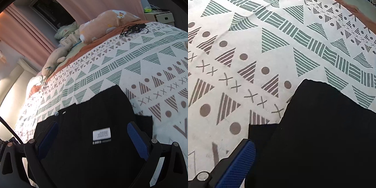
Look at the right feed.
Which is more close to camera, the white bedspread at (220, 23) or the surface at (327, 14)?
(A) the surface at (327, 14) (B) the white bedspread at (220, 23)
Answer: B
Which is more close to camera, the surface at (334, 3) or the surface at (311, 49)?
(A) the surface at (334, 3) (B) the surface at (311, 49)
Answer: B
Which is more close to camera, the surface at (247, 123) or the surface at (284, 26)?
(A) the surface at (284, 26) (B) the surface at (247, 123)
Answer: B
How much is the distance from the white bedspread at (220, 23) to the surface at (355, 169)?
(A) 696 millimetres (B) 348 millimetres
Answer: B
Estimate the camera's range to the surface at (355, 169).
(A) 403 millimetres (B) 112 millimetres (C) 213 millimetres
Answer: C
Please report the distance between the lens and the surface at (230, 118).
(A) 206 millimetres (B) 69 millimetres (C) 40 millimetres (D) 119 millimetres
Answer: A
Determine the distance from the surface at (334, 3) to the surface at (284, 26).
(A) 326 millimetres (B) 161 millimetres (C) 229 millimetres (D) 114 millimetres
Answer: A
